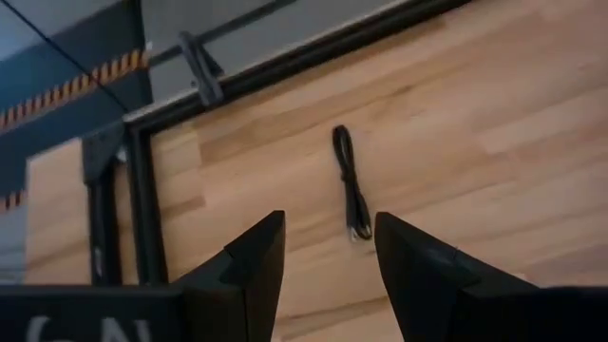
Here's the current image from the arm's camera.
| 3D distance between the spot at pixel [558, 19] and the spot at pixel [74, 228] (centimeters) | 56.3 |
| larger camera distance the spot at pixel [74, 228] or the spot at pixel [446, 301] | spot at pixel [74, 228] |
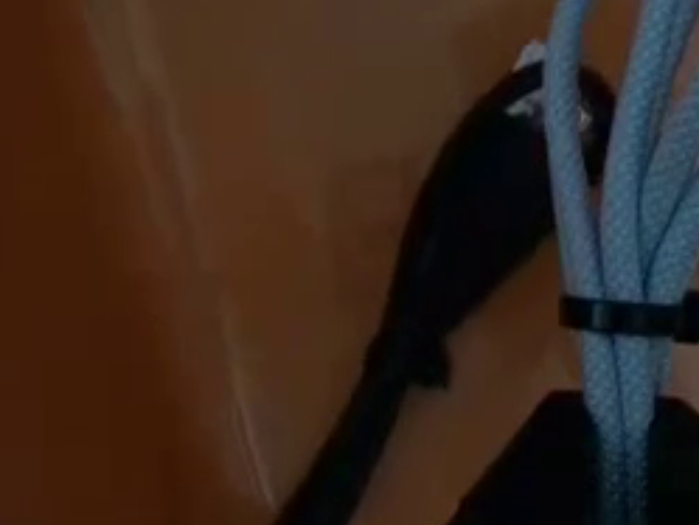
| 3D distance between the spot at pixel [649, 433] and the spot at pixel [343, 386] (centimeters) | 9.3 |
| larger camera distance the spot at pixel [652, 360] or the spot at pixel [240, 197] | spot at pixel [240, 197] |
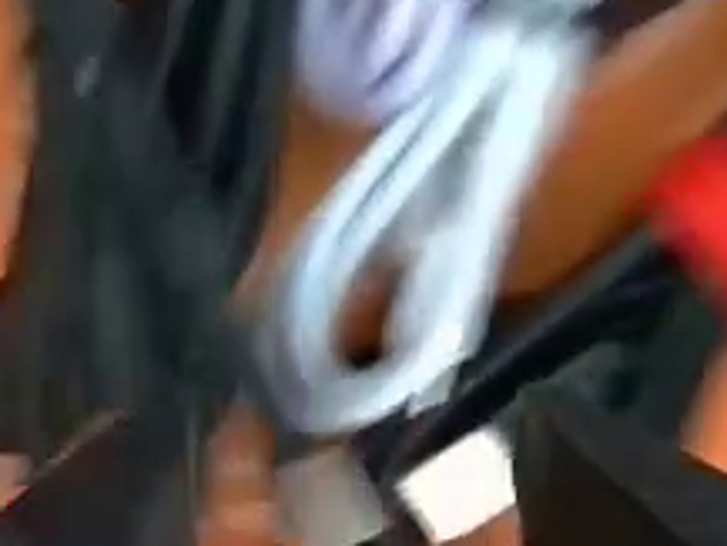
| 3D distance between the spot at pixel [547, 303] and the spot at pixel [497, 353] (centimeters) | 1.0 |
